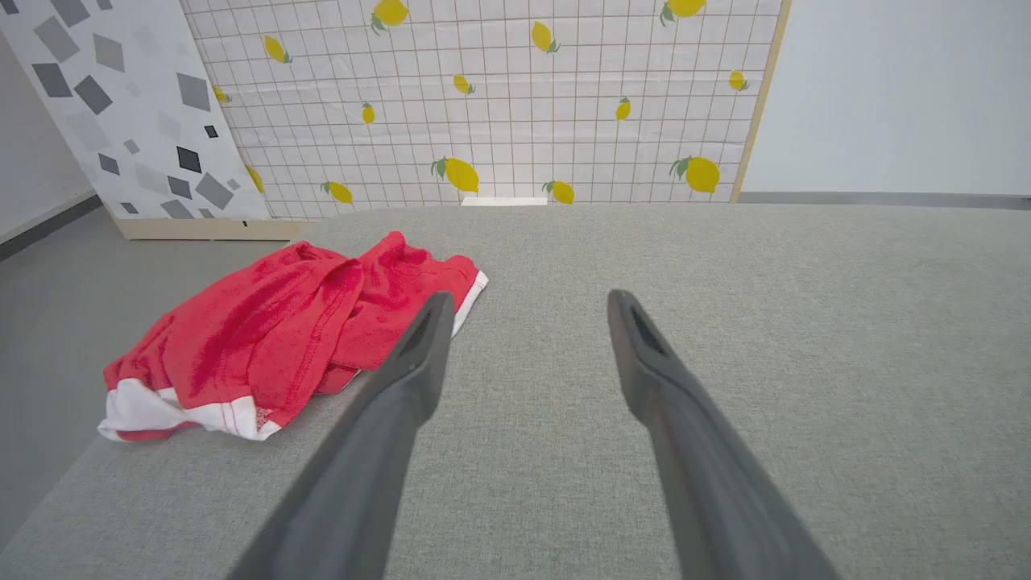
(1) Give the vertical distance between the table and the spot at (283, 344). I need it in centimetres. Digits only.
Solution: 3.5
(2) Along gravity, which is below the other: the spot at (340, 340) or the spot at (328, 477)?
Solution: spot at (340, 340)
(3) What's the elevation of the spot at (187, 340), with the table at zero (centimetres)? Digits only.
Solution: 4.8
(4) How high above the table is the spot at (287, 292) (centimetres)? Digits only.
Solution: 4.2
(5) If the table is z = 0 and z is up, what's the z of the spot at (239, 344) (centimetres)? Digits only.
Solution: 3.0
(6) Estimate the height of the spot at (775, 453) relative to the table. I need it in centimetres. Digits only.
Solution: 0.0
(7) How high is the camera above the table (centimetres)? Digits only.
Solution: 22.5
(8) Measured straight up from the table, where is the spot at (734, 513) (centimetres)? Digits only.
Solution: 16.3
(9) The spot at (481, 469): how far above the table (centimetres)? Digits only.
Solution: 0.0
